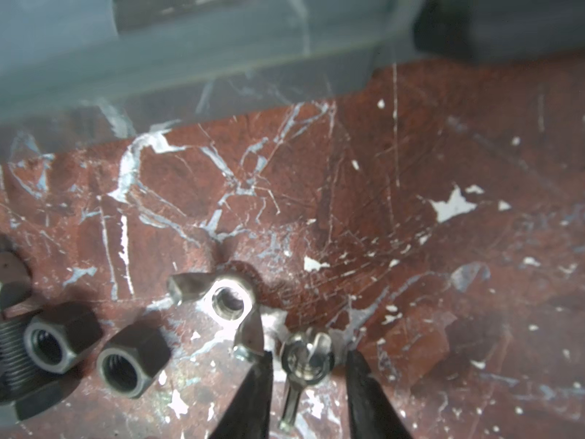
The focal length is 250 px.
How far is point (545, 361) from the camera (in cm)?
8.4
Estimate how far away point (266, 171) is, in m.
0.09
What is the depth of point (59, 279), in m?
0.12
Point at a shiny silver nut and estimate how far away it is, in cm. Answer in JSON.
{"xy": [63, 333], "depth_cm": 10.3}
